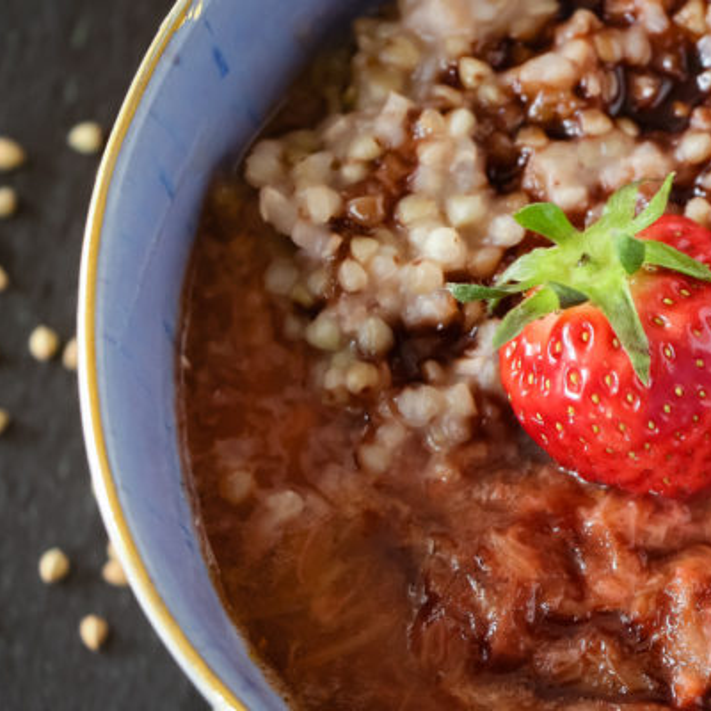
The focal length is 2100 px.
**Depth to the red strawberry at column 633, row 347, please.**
about 9.1 in

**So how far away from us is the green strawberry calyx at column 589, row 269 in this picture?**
about 9.3 in

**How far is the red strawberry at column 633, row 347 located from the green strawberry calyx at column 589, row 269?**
about 0.5 in

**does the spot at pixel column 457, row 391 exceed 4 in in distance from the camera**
yes

